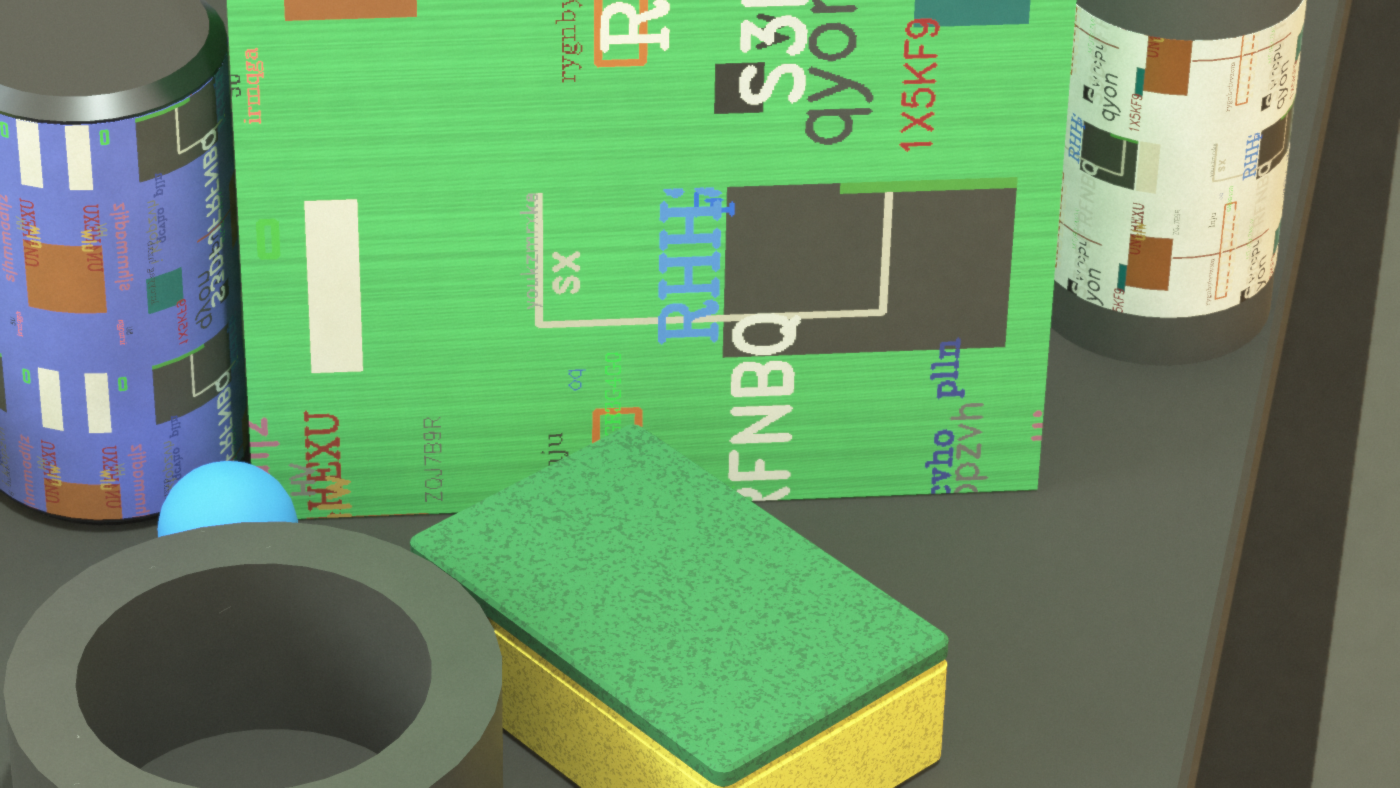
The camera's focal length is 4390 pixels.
The difference in camera distance, the spot at pixel 1337,19 minus the sponge at 688,632, is 28.8 centimeters.
Measured from the camera, the spot at pixel 714,660 is 96.6 centimeters away.
The estimated depth of the spot at pixel 51,367 from the camera is 102.8 centimeters.
The spot at pixel 921,425 has a depth from the camera of 106.2 centimeters.
The camera is separated from the spot at pixel 303,205 by 100.8 centimeters.
